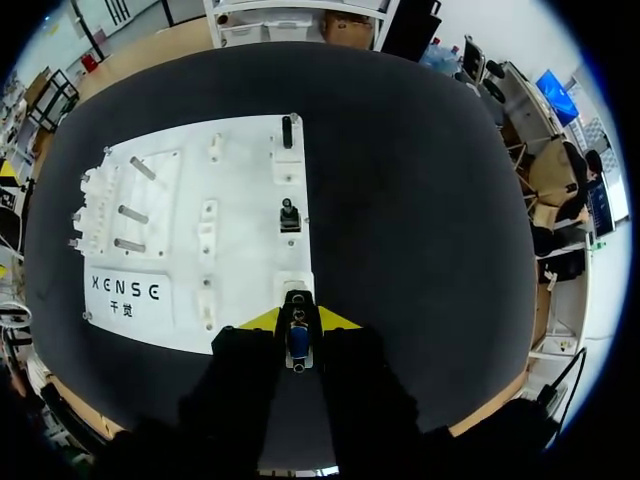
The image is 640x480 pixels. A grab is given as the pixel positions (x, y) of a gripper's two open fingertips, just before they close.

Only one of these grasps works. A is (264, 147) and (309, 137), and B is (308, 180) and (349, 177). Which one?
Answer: A

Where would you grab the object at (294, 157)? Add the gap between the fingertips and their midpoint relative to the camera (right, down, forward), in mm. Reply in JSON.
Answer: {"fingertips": [[264, 144], [309, 144]], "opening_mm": 42, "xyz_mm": [-20, -83, 183]}

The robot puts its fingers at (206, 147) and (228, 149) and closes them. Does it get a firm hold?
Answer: Yes

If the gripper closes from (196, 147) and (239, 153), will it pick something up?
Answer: Yes

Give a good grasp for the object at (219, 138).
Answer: [[204, 147], [231, 150]]

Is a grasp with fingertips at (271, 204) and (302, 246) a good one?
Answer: Yes

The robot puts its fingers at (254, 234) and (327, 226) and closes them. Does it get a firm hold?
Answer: Yes

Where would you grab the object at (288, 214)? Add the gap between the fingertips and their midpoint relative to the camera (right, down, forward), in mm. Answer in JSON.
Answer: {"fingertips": [[268, 220], [312, 221]], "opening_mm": 38, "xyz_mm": [-16, -11, 186]}

